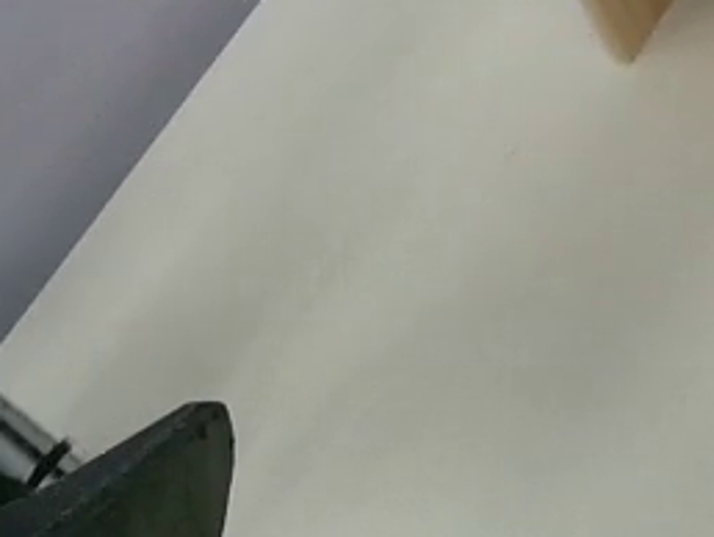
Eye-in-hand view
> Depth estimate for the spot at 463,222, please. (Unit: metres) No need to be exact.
0.69 metres.
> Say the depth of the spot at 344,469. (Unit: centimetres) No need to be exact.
65 centimetres.
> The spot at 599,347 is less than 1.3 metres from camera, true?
Yes.
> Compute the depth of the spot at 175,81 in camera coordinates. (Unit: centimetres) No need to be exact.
97 centimetres.
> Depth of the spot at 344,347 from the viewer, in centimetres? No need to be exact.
69 centimetres.
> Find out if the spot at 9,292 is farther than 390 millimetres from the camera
Yes.
